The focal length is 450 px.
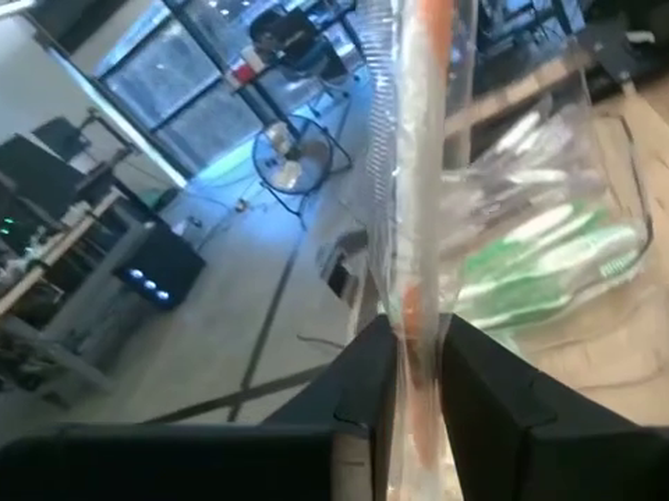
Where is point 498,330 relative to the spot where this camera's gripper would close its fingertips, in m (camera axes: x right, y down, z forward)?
(0.106, 0.042, 0.231)

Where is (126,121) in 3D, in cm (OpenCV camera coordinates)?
(-211.2, -131.7, 484.0)

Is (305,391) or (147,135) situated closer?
(305,391)

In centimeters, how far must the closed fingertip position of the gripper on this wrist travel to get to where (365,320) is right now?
36.5

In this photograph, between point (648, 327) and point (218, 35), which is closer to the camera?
point (648, 327)

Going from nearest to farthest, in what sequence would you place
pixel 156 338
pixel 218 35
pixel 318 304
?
pixel 318 304 < pixel 156 338 < pixel 218 35

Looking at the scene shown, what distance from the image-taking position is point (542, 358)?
319mm

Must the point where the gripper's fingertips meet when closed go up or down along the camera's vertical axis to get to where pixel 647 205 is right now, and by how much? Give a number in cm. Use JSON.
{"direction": "up", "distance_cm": 5.8}

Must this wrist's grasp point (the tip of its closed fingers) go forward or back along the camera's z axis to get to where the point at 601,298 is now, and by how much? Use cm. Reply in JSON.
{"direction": "forward", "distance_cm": 21.3}

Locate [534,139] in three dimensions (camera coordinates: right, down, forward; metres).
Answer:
(0.209, -0.116, 0.453)

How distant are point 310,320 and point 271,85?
9.208 ft

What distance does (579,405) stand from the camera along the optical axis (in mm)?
60

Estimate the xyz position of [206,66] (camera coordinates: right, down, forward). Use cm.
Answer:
(-122.5, -179.5, 453.3)

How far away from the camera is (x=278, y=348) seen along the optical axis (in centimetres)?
224.5

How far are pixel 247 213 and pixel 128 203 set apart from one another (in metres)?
0.97

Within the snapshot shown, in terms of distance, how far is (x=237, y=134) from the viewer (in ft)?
15.80

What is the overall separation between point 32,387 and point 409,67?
4.16 meters

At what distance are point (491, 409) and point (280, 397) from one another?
6.543 ft

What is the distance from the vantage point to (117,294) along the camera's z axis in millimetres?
3692

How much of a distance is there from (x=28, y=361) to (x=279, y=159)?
7.560 ft

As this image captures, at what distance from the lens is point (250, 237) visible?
3.67 m

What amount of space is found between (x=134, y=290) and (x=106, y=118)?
6.940 feet

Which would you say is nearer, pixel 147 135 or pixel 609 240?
pixel 609 240

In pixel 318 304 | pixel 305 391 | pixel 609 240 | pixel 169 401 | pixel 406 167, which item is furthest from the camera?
pixel 169 401

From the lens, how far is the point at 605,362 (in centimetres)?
28.6

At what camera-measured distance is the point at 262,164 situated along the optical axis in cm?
344.0

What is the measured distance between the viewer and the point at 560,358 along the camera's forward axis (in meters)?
0.31
